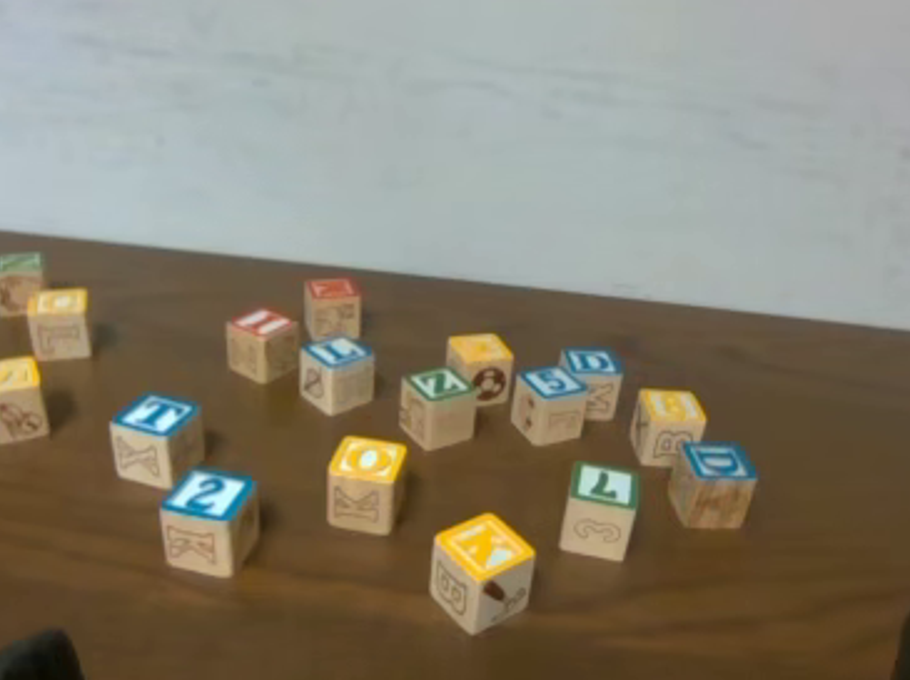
The physical width of the big red-framed cube located at <260, 335> comes out to 0.038 m.
The yellow-topped cube located at <482, 559> measures 0.044 m across.
The yellow-topped cube located at <482, 559> is at a depth of 0.310 m.
